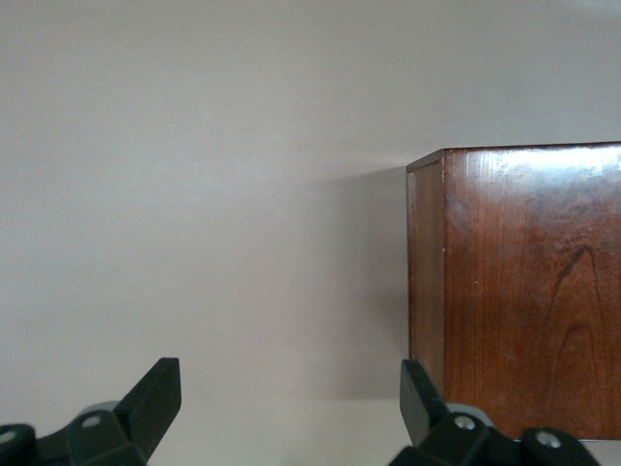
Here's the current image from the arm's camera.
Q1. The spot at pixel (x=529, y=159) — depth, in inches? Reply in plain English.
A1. The spot at pixel (x=529, y=159) has a depth from the camera of 16.1 inches.

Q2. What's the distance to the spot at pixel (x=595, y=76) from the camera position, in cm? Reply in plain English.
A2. The distance from the camera to the spot at pixel (x=595, y=76) is 59.9 centimeters.

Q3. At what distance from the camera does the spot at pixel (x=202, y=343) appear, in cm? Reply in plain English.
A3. The spot at pixel (x=202, y=343) is at a depth of 66.9 centimeters.

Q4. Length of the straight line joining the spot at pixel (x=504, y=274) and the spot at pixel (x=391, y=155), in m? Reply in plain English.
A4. Measured point to point, the spot at pixel (x=504, y=274) and the spot at pixel (x=391, y=155) are 0.282 meters apart.

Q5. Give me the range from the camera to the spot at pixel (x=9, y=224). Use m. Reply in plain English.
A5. The depth of the spot at pixel (x=9, y=224) is 0.667 meters.

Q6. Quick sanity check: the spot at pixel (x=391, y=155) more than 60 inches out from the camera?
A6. No.

